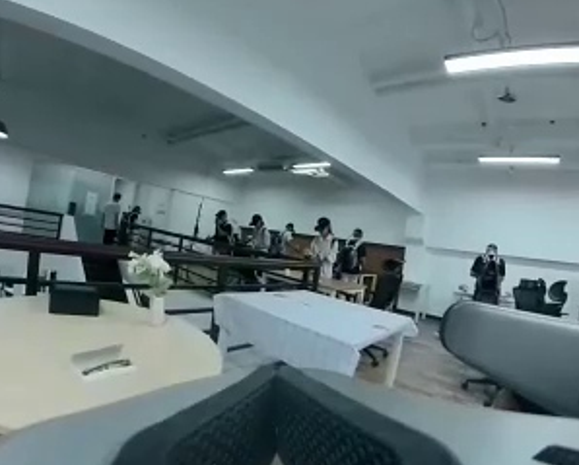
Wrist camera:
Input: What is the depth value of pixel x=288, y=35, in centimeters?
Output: Around 226.0 centimeters.
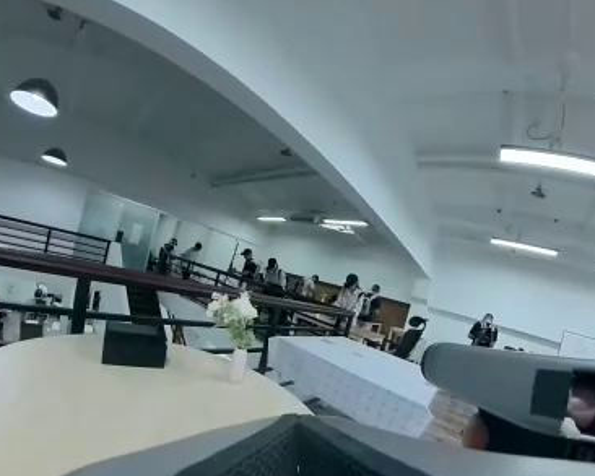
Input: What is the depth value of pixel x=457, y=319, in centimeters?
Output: Around 447.1 centimeters.
